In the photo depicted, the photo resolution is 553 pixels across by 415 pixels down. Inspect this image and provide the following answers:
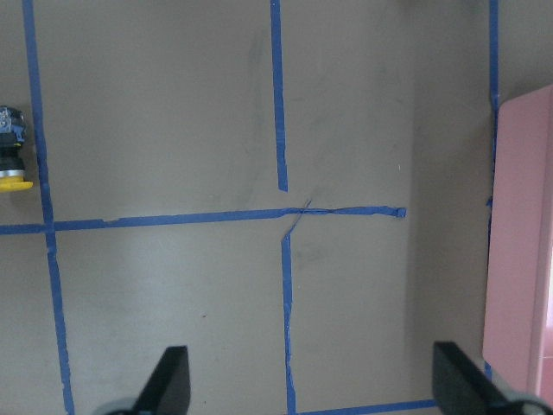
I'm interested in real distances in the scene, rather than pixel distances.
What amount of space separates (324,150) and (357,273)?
0.141 metres

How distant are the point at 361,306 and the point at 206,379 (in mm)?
190

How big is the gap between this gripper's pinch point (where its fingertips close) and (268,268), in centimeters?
28.0

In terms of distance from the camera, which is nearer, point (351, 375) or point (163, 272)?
point (163, 272)

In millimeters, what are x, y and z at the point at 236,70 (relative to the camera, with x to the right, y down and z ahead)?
(-43, -142, 415)

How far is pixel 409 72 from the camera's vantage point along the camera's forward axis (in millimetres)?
431

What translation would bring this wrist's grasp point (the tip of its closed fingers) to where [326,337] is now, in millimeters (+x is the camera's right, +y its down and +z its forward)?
(42, 89, 293)

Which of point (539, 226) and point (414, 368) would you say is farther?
point (414, 368)

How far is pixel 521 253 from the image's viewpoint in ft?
1.315

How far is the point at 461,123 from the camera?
44.2 cm

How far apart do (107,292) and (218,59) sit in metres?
0.272

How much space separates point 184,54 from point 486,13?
326 millimetres

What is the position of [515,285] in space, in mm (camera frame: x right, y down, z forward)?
(243, 80, 411)

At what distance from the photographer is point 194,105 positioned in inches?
16.34

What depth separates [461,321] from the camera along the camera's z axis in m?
0.466

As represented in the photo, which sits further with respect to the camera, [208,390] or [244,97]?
[208,390]

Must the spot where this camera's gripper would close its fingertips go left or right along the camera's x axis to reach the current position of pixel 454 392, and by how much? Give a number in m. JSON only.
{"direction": "right", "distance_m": 0.044}

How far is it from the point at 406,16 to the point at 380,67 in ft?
0.193

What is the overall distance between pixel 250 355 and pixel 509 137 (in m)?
0.364

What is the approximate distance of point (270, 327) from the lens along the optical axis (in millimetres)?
446

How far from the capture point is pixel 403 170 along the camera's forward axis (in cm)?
44.1

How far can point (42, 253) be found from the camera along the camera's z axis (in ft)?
1.374

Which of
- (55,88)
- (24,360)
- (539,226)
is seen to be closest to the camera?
(539,226)

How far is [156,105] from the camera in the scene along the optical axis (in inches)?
16.22

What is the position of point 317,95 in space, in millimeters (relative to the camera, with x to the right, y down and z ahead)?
(41, -118, 425)

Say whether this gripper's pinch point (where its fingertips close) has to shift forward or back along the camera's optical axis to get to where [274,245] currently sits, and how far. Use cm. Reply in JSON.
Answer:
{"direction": "forward", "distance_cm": 27.7}

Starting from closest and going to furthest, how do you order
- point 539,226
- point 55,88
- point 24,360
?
point 539,226 < point 55,88 < point 24,360
